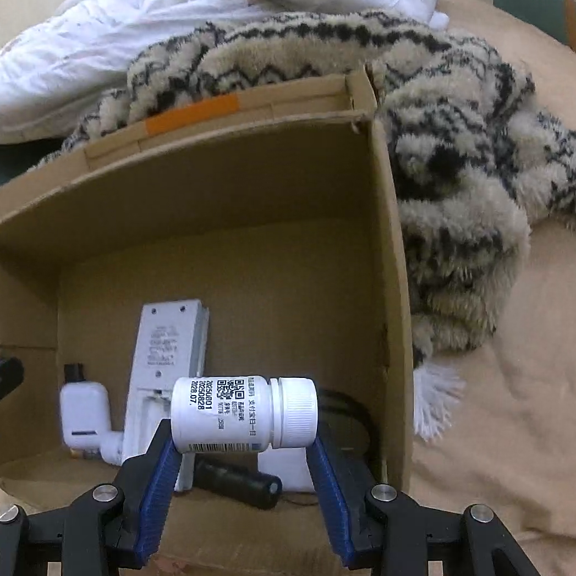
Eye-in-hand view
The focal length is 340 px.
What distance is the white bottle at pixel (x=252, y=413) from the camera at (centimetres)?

10.4 centimetres

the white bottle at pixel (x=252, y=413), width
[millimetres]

25 millimetres

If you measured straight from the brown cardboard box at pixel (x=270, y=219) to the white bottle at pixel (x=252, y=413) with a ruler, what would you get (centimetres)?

13.1 centimetres

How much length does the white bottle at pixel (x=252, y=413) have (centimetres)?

4.7 centimetres

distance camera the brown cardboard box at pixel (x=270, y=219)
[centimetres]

19.8 centimetres

